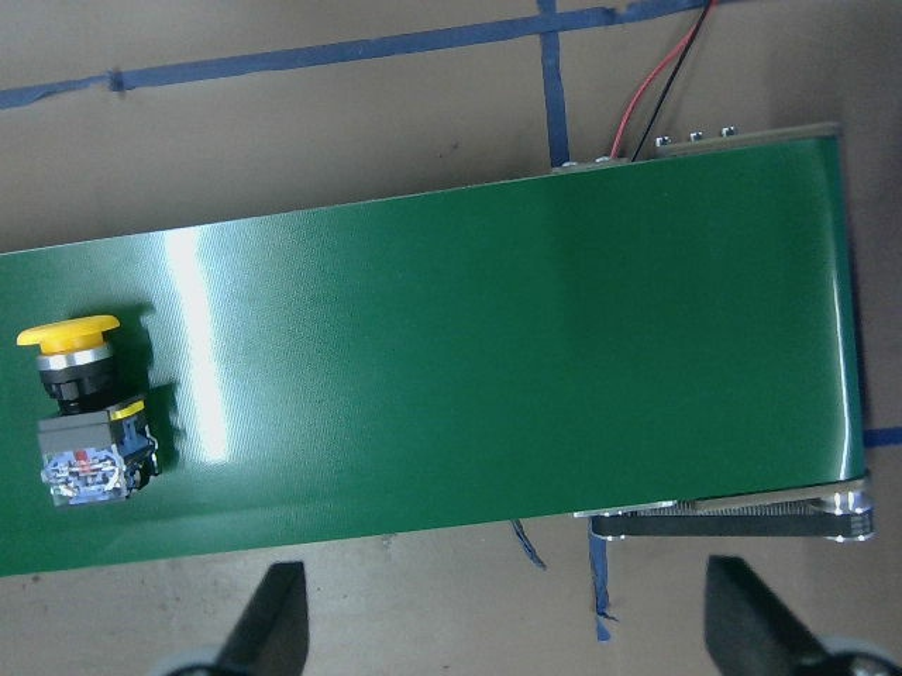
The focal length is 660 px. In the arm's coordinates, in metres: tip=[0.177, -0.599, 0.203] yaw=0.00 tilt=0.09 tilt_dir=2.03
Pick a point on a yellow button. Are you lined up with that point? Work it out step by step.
Yellow button: at (73, 334)
Spot straight below the gripper: (494, 457)
Gap right in the picture ≈ -0.181 m
Gap up in the picture ≈ 0.059 m
Picture right, in the arm's axes = (cos(yaw), sin(yaw)) = (cos(0.00), sin(0.00)) = (1.000, 0.000)
Picture up, in the arm's axes = (-sin(yaw), cos(yaw)) = (0.000, 1.000)
Move = gap right * picture right + gap up * picture up = -0.181 * (1.000, 0.000) + 0.059 * (0.000, 1.000) = (-0.181, 0.059) m
Target = tip + move = (0.177, -0.599) + (-0.181, 0.059) = (-0.004, -0.540) m
Length of the move = sqrt((-0.181)^2 + 0.059^2) = 0.190 m
Lined up (within 0.02 m)? 0.190 >= 0.02, so no
